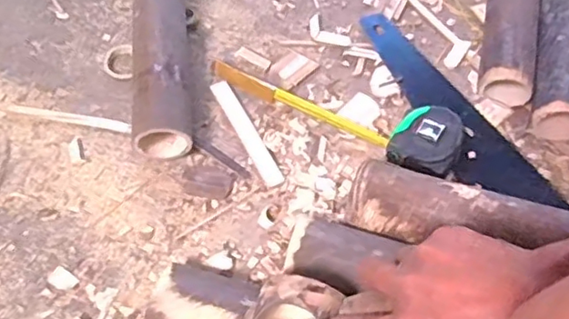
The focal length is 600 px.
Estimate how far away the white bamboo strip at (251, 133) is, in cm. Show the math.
Opposite edges: (217, 81), (277, 186)
Physical span ~ 14.6 cm
Span in the image = sqrt((277 - 217)**2 + (186 - 81)**2) = 121 px
Distance from the camera = focal length * physical span / span in the image = 600 * 14.6 / 121 = 72.4 cm
